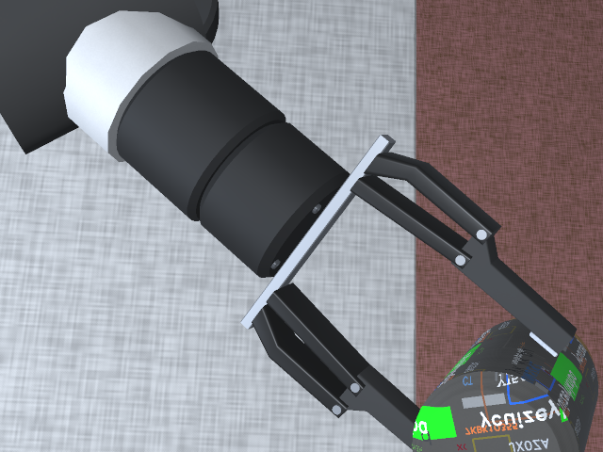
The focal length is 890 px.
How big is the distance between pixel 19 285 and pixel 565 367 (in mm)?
422

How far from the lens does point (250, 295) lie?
66.4 cm

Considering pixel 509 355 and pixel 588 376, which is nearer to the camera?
pixel 509 355

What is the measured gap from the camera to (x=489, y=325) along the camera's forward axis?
1.504 metres

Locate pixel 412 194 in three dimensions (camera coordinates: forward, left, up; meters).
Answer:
(0.695, -0.087, 0.025)

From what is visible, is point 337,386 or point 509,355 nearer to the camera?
point 509,355

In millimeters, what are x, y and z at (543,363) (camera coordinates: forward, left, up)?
(371, -101, -57)

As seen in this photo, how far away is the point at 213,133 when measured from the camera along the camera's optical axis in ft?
1.349

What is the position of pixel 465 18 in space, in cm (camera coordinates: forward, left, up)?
(169.2, -31.3, 39.6)

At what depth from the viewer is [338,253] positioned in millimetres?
677

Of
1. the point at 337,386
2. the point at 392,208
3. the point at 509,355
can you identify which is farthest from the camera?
the point at 337,386

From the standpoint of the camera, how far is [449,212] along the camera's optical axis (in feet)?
1.290

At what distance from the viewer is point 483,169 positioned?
5.232ft

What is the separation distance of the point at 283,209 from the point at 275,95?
33.0 centimetres

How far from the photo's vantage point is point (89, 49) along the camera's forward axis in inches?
16.73

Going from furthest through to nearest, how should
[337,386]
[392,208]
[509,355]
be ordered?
[337,386]
[392,208]
[509,355]

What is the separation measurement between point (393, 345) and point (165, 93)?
1.020 ft

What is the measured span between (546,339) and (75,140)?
434 mm

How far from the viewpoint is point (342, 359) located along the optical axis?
1.392 feet

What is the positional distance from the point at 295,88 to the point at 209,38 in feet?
0.257

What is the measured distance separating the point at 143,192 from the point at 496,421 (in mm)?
406

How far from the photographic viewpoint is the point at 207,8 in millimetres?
699
